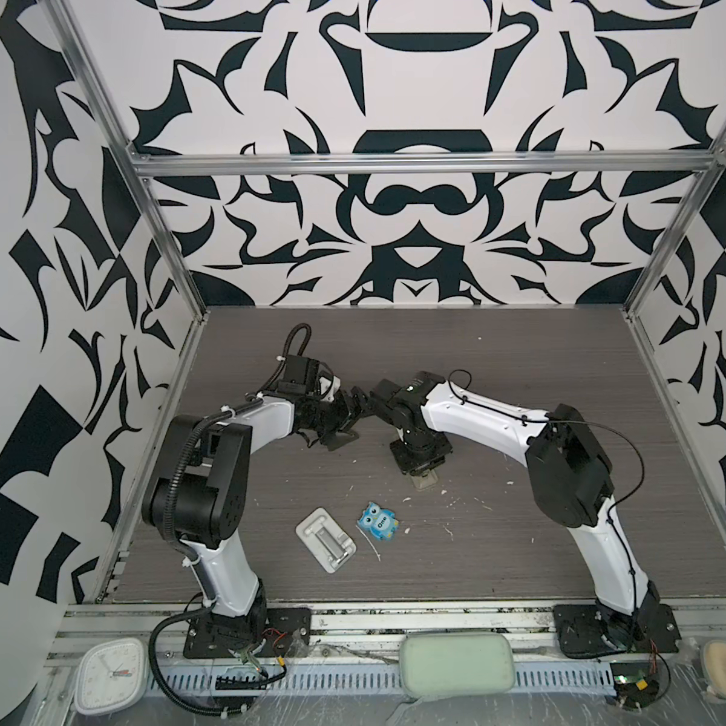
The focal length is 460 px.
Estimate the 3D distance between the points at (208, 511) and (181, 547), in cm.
8.6
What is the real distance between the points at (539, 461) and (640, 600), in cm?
30.7
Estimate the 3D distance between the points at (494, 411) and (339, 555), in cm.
41.6
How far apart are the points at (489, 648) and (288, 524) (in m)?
0.404
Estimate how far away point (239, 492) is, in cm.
53.0
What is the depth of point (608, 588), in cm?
63.6
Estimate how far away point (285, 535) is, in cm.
85.4
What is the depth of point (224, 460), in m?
0.504
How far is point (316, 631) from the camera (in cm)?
76.1
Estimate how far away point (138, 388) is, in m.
1.004
